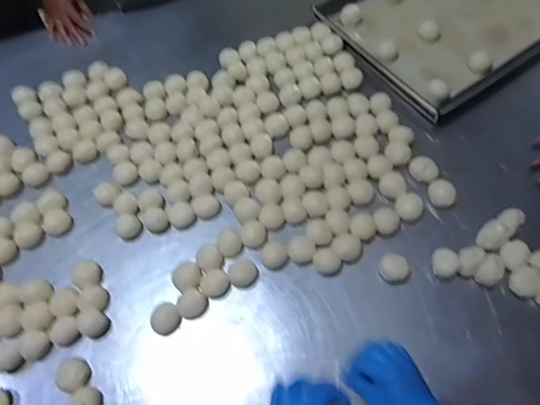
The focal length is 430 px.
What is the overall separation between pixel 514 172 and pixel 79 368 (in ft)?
2.572

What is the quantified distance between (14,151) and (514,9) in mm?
1089

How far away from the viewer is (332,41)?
915 millimetres

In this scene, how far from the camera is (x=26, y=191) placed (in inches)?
31.66

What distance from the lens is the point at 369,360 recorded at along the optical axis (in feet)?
1.917

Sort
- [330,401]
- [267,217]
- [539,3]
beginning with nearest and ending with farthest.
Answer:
[330,401], [267,217], [539,3]

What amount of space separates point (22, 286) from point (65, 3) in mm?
647

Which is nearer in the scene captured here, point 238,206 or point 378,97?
point 238,206

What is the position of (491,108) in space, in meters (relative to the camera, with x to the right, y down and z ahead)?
(0.419, -0.178, 0.818)

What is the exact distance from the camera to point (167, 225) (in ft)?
2.413

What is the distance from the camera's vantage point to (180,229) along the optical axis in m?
0.734

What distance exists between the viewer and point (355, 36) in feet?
3.041

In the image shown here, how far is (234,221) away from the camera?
75.5 cm

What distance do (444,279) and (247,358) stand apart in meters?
0.329

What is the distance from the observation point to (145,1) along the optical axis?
3.302 ft

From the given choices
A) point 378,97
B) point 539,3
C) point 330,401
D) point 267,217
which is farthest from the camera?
point 539,3

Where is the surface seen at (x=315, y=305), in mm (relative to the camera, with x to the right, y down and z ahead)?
(70, 160, 670)

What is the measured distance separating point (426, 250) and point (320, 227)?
177 mm

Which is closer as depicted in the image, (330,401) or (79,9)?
(330,401)

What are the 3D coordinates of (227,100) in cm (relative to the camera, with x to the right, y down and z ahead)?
(-8.4, -20.0, 84.9)

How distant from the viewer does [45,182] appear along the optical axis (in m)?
0.808

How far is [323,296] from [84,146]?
20.84 inches
